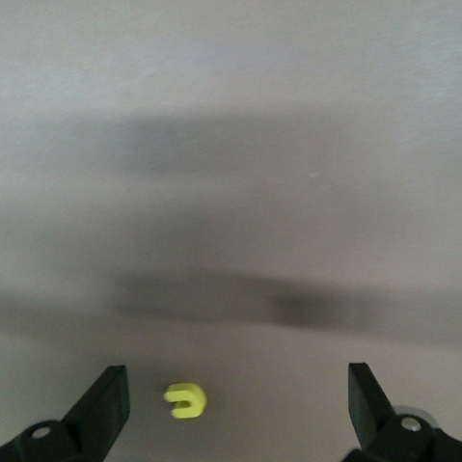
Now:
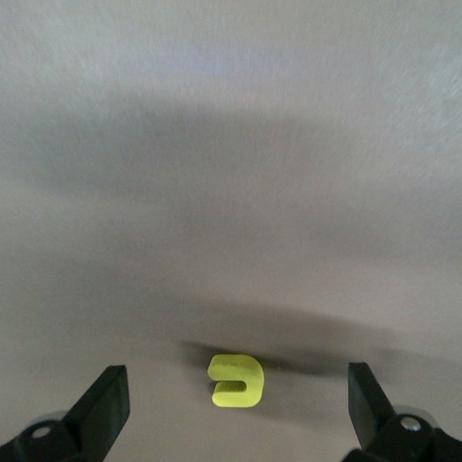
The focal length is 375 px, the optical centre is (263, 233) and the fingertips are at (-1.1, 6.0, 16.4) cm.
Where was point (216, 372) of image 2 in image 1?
[172, 396]
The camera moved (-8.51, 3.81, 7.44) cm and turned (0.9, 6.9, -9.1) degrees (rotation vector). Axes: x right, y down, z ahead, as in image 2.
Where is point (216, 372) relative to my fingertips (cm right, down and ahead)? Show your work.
In image 1: (172, 396)
Lens distortion: small
With the camera's turn undone = (172, 396) rotated by (-0.9, -6.9, 9.1) degrees = (95, 389)
Disparity in x = 95 - 216 = -121 px
Pixels from centre = 95 - 263 = -168 px
Depth = (focal length * move right - pixels from centre * move ahead) / disparity = (375 * (-8.51) - (-168) * 7.44) / (-121) = (-3191.25 - (-1249.92)) / (-121) = -1941.33 / (-121) = 16.0 cm
Right of the camera = (x - centre x) * depth / focal length = (216 - 263) * 16.0 / 375 = -2.0 cm
Down from the camera = (y - centre y) * depth / focal length = (372 - 233) * 16.0 / 375 = 5.9 cm
Offset = (right, down, depth) - fingertips = (-2.0, 5.9, 16.0) - (-1.1, 6.0, 16.4) = (-0.9, -0.1, -0.4) cm
Is that point where the fingertips would close? yes
